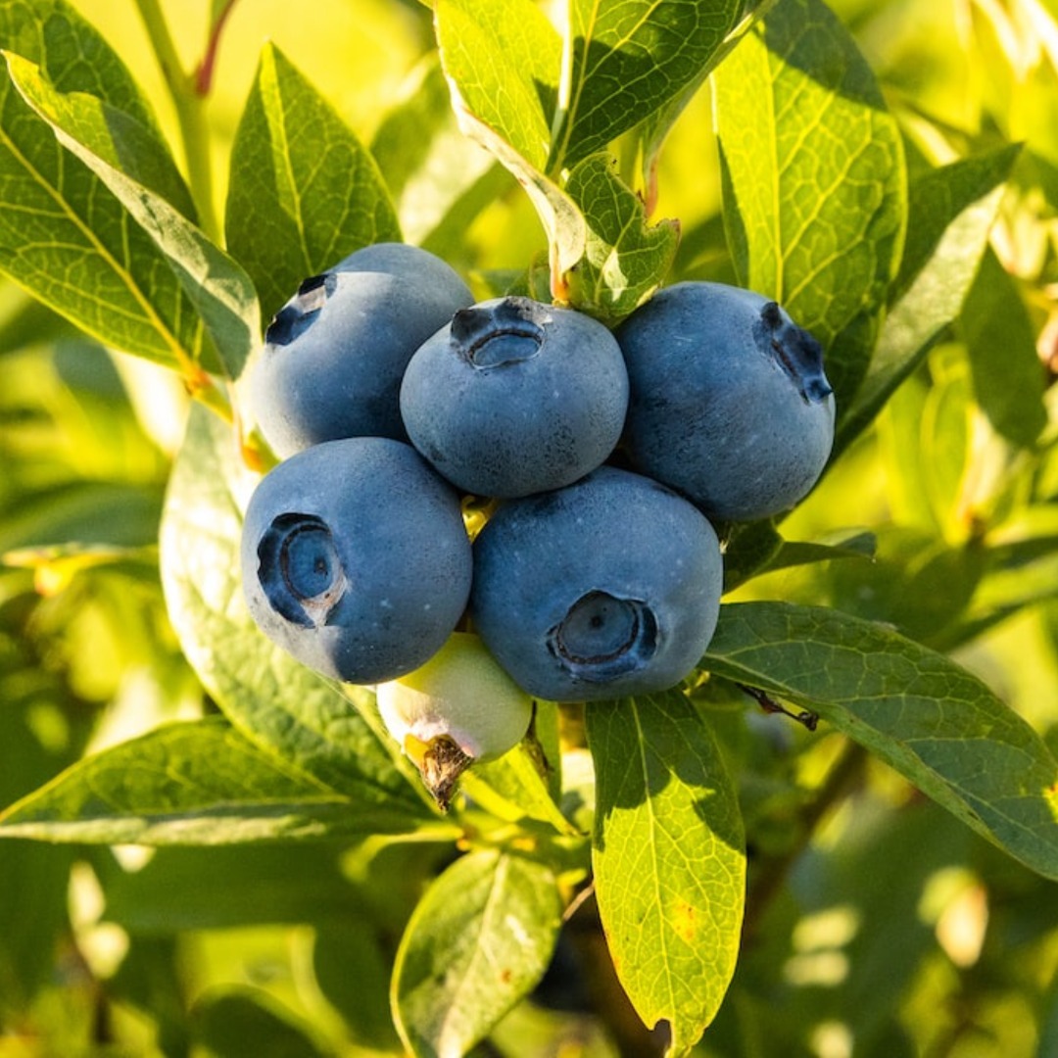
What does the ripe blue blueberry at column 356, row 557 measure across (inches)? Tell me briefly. Around 0.6 inches, I'd say.
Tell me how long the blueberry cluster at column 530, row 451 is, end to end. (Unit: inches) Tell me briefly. I'd say 1.4 inches.
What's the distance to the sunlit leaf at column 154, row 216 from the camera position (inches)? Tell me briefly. Roughly 5.7 inches.
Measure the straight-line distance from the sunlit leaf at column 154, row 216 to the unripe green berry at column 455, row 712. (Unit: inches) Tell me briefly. approx 1.6 inches
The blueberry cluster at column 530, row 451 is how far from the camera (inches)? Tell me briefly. Looks like 5.0 inches.
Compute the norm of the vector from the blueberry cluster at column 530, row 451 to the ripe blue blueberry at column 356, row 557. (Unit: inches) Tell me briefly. About 0.5 inches, straight-line.
